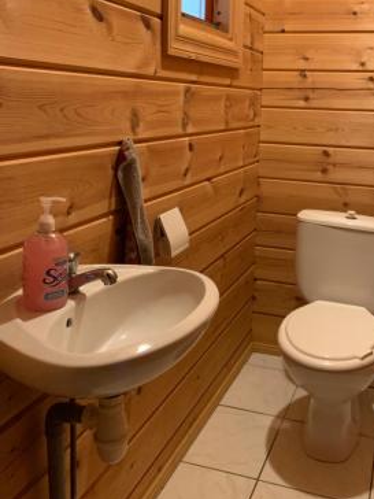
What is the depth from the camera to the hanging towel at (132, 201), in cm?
129.4
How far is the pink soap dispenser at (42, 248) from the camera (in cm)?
93.8
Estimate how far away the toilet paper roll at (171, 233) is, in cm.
149.6
